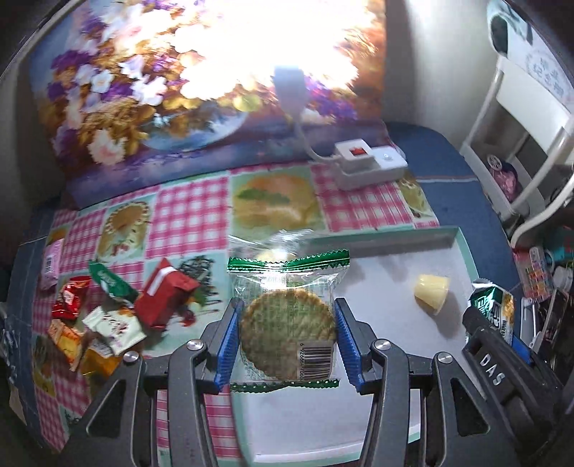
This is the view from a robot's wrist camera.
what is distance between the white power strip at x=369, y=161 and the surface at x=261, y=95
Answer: 7 inches
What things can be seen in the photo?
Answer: Gripper, clear packet with a round snack, white tray, small wrapped snacks, checked cloth, floral picture, white chair
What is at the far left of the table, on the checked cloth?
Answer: A group of small, colourful wrapped snacks
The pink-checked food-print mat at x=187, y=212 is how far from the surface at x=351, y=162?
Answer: 9 inches
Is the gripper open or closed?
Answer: Its blue-tipped fingers are apart, with a clear packet between them.
